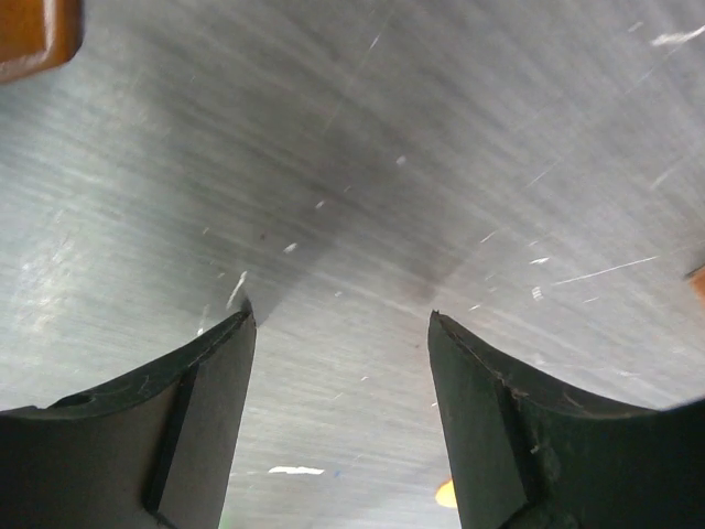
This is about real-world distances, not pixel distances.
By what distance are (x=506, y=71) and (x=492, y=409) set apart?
77 mm

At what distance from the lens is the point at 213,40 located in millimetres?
89

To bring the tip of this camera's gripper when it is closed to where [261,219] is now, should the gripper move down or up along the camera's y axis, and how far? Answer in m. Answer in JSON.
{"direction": "up", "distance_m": 0.032}

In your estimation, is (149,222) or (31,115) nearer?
(31,115)

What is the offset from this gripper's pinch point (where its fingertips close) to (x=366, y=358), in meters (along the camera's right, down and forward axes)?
(0.010, 0.019, 0.027)

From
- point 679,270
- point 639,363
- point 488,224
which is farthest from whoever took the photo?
point 639,363

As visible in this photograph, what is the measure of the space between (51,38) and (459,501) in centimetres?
14.0

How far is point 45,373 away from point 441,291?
14.6 cm

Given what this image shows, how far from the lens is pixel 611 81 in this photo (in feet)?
0.353

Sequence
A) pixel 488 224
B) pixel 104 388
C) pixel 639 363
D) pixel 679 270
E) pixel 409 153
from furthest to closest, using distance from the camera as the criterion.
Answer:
1. pixel 639 363
2. pixel 679 270
3. pixel 488 224
4. pixel 409 153
5. pixel 104 388

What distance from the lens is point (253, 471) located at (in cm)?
23.9

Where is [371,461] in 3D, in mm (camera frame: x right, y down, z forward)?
(15, 111, 251)

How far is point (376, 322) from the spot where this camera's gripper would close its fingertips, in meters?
0.018

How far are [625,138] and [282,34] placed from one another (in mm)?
97

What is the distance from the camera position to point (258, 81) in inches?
3.78

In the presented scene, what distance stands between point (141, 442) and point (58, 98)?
7.5 cm

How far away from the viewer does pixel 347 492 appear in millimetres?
282

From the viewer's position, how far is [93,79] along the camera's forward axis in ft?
0.299

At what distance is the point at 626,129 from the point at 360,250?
0.081 meters

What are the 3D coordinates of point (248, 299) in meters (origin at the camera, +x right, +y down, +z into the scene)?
(-0.033, 0.010, 0.144)

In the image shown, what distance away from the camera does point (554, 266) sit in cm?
15.3

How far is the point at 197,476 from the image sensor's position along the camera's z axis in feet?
0.306

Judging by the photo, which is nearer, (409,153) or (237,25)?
(237,25)

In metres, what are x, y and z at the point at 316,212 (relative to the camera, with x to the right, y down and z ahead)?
(-0.008, -0.016, 0.123)

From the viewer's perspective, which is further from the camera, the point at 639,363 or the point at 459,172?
the point at 639,363

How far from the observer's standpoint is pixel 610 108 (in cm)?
11.3

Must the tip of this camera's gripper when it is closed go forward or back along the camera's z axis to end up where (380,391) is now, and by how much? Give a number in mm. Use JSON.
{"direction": "forward", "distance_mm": 48}
